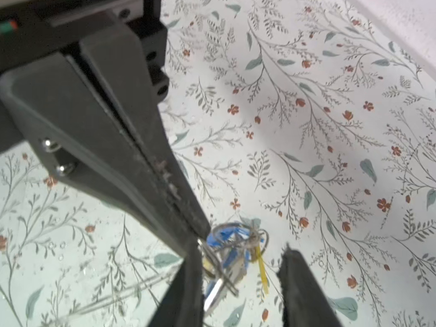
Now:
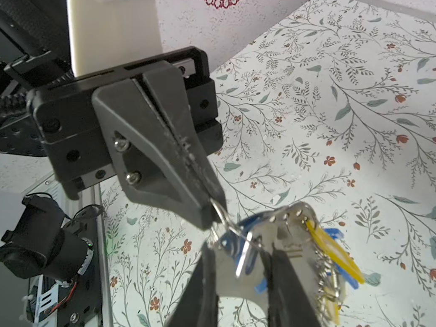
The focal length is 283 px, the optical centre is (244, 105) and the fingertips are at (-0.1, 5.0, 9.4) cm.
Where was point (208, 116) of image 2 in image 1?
[154, 66]
